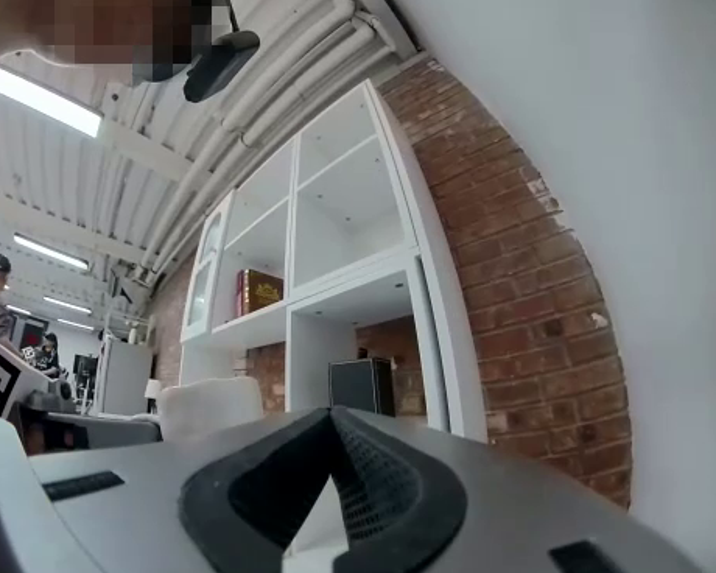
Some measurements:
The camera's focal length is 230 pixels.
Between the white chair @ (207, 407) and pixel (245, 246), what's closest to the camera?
The white chair @ (207, 407)

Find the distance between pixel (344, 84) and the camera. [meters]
1.101 m

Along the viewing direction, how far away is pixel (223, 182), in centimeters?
157.9 cm

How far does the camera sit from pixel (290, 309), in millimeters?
477 mm

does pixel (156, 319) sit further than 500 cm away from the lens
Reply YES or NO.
NO

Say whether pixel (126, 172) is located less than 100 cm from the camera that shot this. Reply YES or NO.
NO

